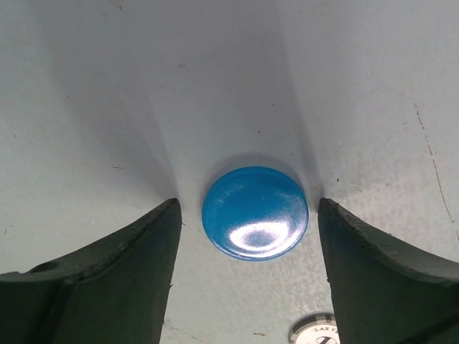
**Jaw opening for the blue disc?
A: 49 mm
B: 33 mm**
A

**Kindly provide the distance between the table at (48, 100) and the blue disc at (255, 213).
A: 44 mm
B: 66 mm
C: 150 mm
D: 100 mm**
D

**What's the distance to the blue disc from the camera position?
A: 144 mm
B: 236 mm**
A

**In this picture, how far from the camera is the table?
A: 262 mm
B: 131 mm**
B

